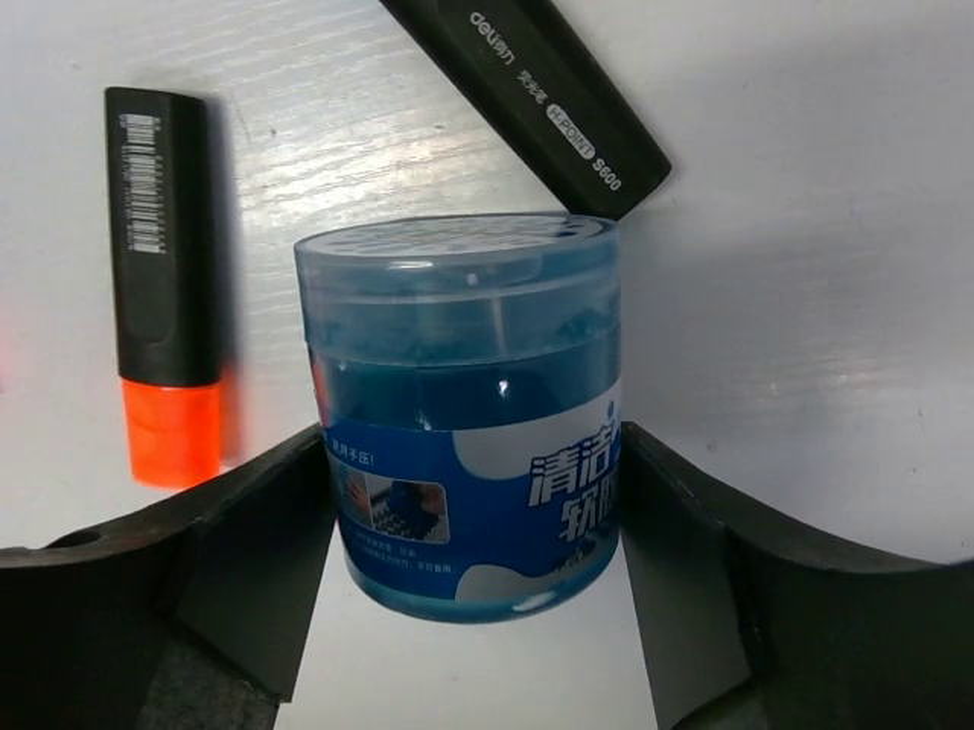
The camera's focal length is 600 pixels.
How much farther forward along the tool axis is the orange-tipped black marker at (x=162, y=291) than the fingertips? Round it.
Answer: The along-axis distance from the fingertips to the orange-tipped black marker at (x=162, y=291) works out to 3 centimeters.
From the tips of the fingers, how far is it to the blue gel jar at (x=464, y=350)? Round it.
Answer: Distance from the fingertips to the blue gel jar at (x=464, y=350): 6 centimeters.
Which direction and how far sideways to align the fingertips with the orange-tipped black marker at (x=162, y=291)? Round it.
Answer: With respect to the gripper tips, the lateral displacement of the orange-tipped black marker at (x=162, y=291) is 8 centimeters left.
